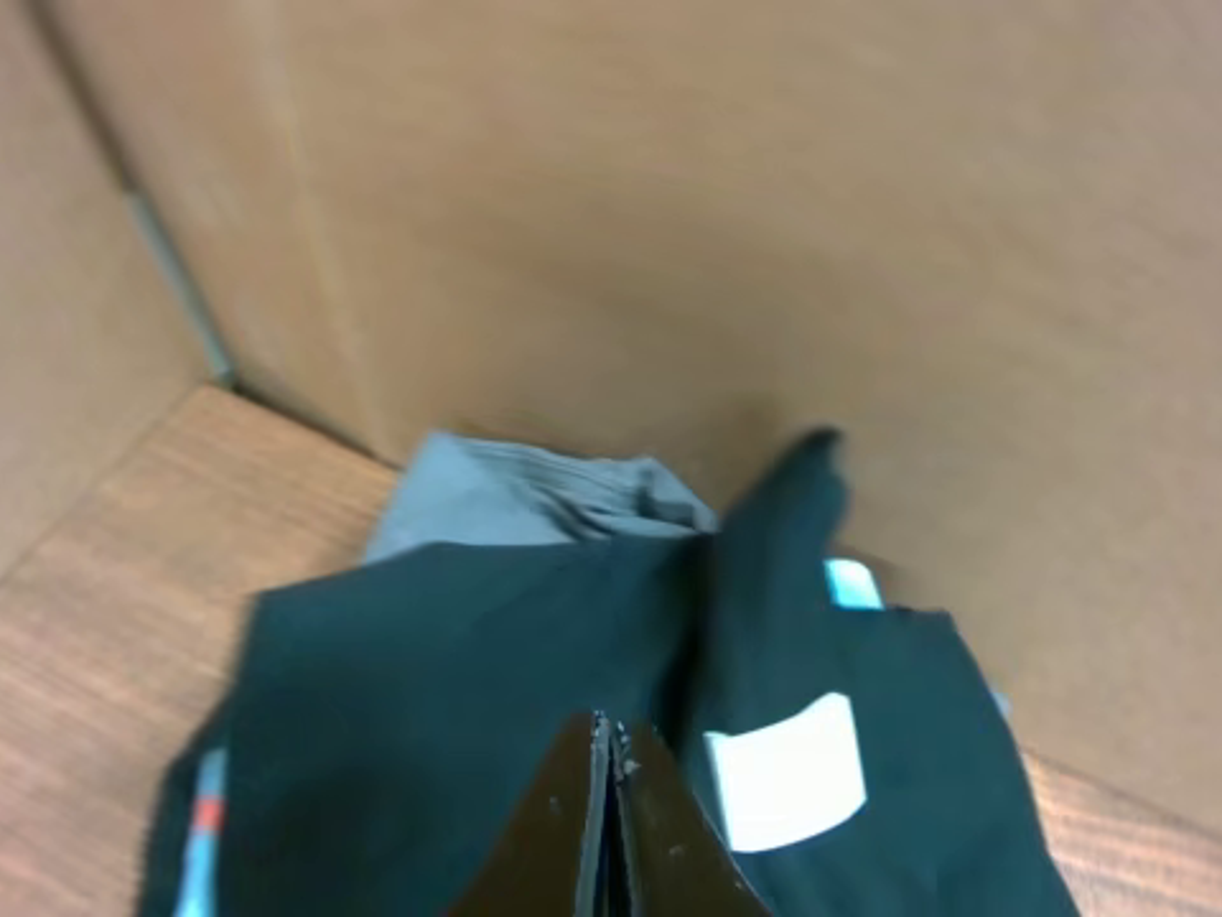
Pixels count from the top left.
What is the depth value of the small white tag at (x=790, y=775) (cm)?
21.2 cm or so.
Edge to edge, how wide is the small white tag at (x=790, y=775) (cm)?
It's about 4.0 cm across.
